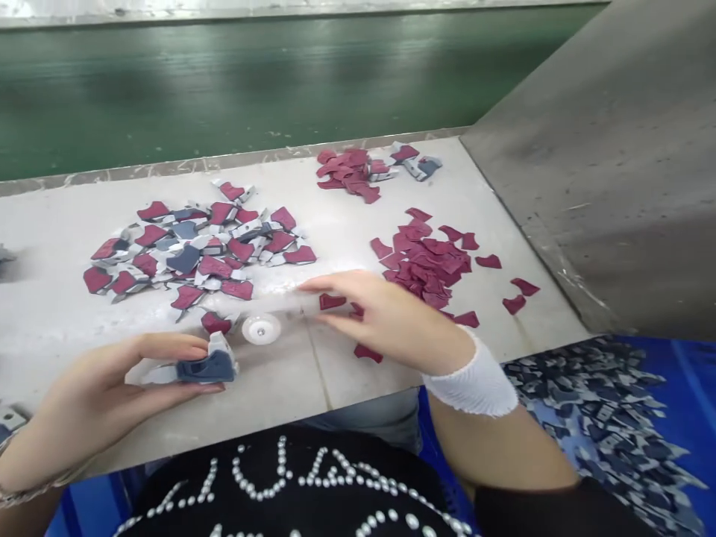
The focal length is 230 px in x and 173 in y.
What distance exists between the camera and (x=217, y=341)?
0.480 ft

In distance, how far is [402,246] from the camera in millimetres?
336

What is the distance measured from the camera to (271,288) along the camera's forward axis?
26.2 centimetres

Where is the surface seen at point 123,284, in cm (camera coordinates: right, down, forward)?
(-23.4, 2.3, 18.1)

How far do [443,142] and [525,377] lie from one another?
613 mm

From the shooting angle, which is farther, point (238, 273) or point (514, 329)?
point (514, 329)

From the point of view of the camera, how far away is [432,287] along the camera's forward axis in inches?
12.75

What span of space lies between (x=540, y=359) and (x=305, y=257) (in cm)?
56.1

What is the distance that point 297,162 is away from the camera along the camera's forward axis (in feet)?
1.03

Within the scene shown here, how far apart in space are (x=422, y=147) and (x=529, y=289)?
307 millimetres

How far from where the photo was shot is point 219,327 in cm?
21.4

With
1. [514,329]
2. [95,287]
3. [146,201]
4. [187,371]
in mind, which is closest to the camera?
[187,371]

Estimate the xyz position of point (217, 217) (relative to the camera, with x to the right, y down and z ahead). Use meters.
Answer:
(-0.160, -0.078, 0.236)

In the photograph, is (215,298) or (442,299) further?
(442,299)

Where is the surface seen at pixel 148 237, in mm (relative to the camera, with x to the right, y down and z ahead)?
(-234, -47, 209)

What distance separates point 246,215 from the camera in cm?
25.8

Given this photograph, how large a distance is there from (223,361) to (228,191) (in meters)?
0.25

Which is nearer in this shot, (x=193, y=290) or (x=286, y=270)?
(x=193, y=290)

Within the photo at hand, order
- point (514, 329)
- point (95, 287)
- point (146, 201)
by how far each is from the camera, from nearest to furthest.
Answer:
1. point (95, 287)
2. point (146, 201)
3. point (514, 329)

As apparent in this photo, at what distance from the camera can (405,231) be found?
33.8 centimetres

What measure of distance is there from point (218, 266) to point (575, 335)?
455 millimetres

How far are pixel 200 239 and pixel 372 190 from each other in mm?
247

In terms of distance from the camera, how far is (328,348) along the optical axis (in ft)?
0.89
